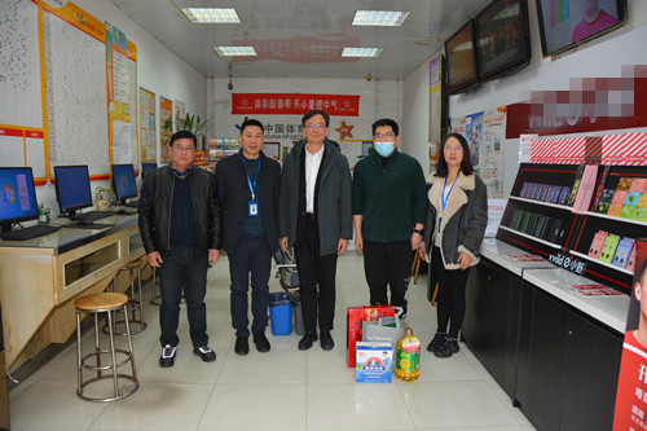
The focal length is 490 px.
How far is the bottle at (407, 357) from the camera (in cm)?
329.7
